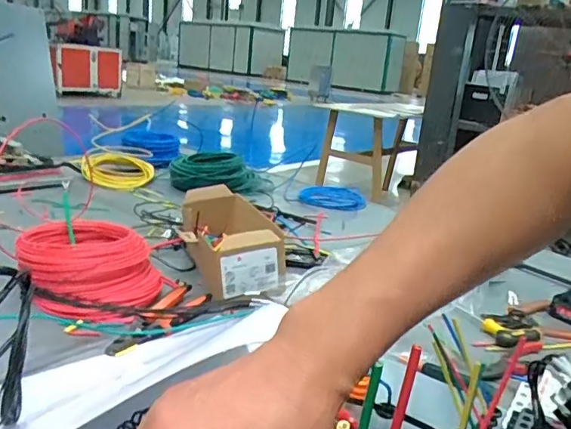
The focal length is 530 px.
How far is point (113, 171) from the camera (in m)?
1.338
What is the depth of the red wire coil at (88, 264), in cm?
72.6
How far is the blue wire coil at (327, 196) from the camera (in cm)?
131.0
